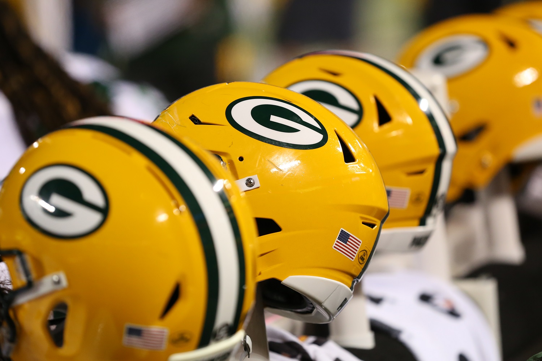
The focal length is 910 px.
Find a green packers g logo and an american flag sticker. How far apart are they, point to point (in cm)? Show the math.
Green packers g logo: at (276, 122), depth ~ 98.7 cm
American flag sticker: at (145, 337), depth ~ 84.1 cm
Offset across the image ~ 24.0 cm
Depth offset = 98.7 - 84.1 = 14.6 cm
Straight-line distance = sqrt(offset across the image**2 + depth offset**2) = sqrt(24.0**2 + 14.6**2) = 28.1 cm
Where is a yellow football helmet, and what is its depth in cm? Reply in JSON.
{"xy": [292, 189], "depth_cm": 97.4}
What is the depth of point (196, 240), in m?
0.836
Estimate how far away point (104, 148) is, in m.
0.856
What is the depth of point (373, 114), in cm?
119.3
